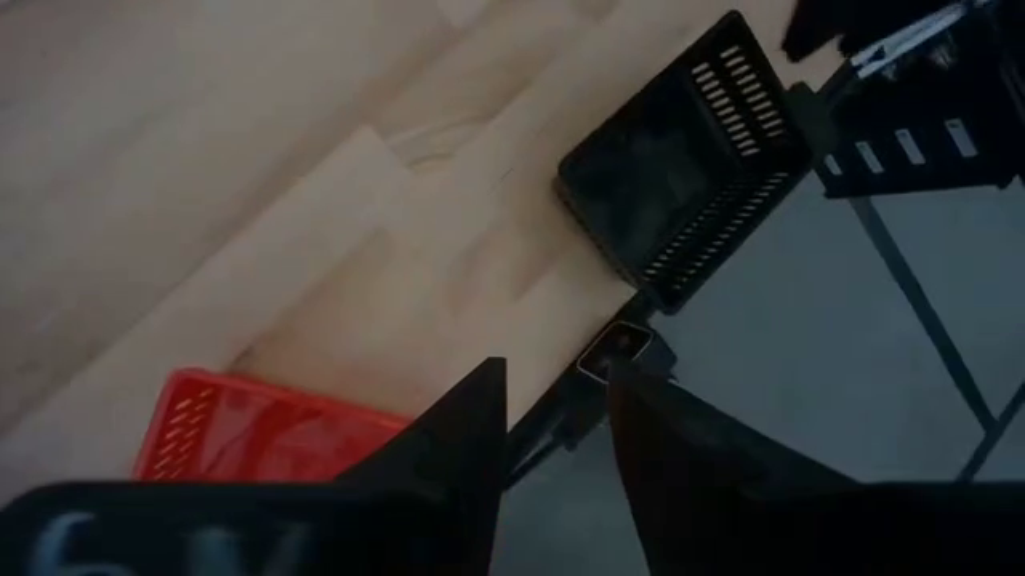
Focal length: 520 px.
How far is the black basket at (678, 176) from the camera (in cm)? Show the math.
Actual size ≈ 15.4 cm
Edge pixels: (602, 249), (782, 90)
Size in the image = √((782 − 602)² + (249 − 90)²) = 240 px
Distance = focal length × actual size / size in the image = 520 × 15.4 / 240 = 33.4 cm
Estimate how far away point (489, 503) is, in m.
0.081
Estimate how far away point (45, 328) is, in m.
0.242
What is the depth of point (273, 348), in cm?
27.8
